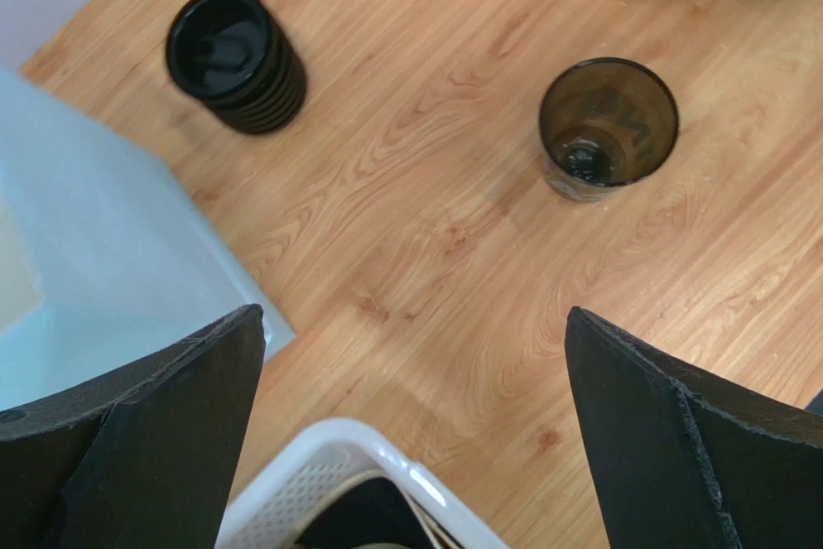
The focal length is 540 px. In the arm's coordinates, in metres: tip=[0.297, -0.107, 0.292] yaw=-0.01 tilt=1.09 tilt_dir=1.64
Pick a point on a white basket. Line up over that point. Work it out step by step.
White basket: at (340, 448)
Spot straight below the gripper: (469, 353)
Offset right in the picture ≈ -0.077 m
Offset up in the picture ≈ -0.063 m
Picture right, in the arm's axes = (cos(yaw), sin(yaw)) = (cos(-0.01), sin(-0.01)) = (1.000, -0.010)
Picture up, in the arm's axes = (-sin(yaw), cos(yaw)) = (0.010, 1.000)
Move = offset right * picture right + offset up * picture up = -0.077 * (1.000, -0.010) + (-0.063) * (0.010, 1.000) = (-0.078, -0.062) m
Target = tip + move = (0.297, -0.107) + (-0.078, -0.062) = (0.219, -0.169) m
Length of the move = sqrt((-0.078)^2 + (-0.062)^2) = 0.100 m
Lined up already (within 0.02 m)? 0.100 >= 0.02, so no
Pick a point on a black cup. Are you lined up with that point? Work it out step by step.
Black cup: at (609, 108)
Spot straight below the gripper: (469, 353)
Offset right in the picture ≈ 0.109 m
Offset up in the picture ≈ 0.180 m
Picture right, in the arm's axes = (cos(yaw), sin(yaw)) = (cos(-0.01), sin(-0.01)) = (1.000, -0.010)
Picture up, in the arm's axes = (-sin(yaw), cos(yaw)) = (0.010, 1.000)
Move = offset right * picture right + offset up * picture up = 0.109 * (1.000, -0.010) + 0.180 * (0.010, 1.000) = (0.111, 0.179) m
Target = tip + move = (0.297, -0.107) + (0.111, 0.179) = (0.408, 0.072) m
Length of the move = sqrt(0.111^2 + 0.179^2) = 0.211 m
Lined up (within 0.02 m)? 0.211 >= 0.02, so no
